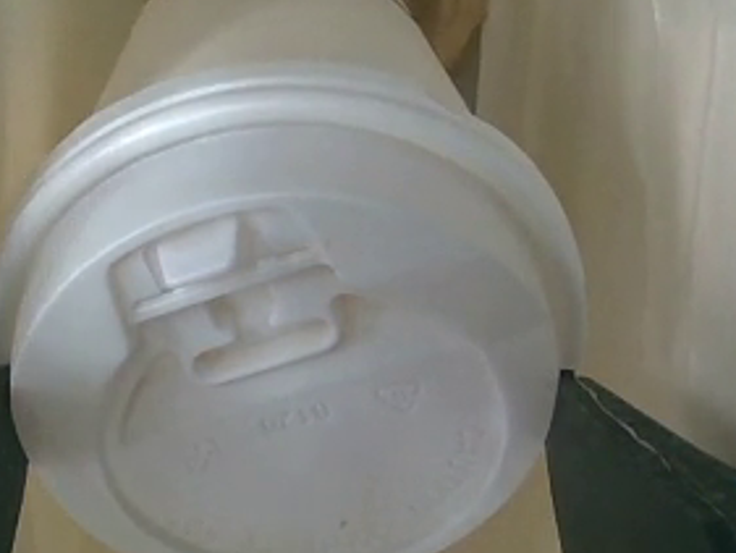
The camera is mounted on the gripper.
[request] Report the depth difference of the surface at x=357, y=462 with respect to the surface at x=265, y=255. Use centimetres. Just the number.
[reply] 2
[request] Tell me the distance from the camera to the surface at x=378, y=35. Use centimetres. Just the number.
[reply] 16
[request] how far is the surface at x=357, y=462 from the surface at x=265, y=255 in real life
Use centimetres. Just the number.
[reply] 4
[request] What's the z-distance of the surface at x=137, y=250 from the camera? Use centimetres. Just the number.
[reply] 12
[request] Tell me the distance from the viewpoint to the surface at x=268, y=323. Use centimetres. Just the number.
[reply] 13
